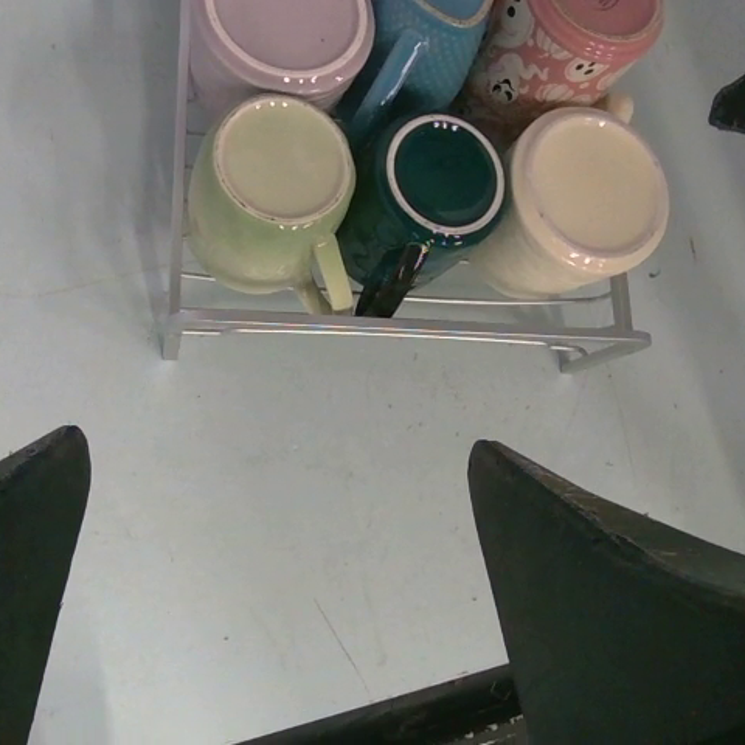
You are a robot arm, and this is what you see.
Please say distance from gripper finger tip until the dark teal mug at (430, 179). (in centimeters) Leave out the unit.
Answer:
25.8
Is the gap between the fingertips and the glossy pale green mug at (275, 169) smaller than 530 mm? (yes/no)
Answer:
Yes
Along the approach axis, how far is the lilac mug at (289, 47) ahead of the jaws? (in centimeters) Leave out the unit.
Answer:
28.1
